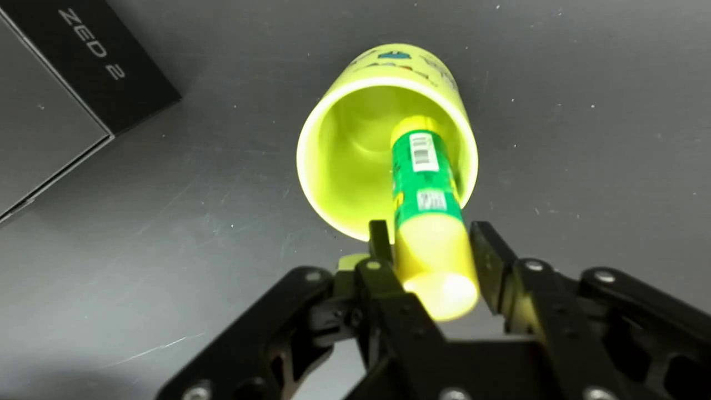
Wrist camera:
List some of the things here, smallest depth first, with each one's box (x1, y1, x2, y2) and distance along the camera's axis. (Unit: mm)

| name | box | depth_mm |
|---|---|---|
| black box | [0, 0, 180, 220] | 225 |
| yellow cup | [297, 44, 478, 241] | 264 |

